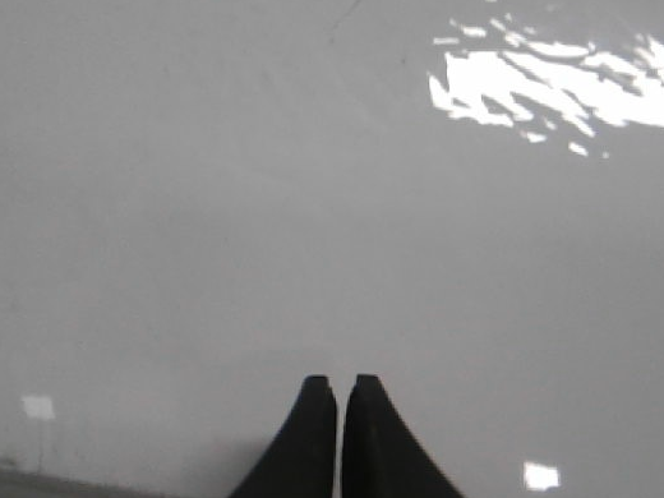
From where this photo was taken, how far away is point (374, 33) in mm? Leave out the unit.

160

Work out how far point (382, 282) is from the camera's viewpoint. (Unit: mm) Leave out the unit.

151

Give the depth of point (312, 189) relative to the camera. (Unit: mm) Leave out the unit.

156

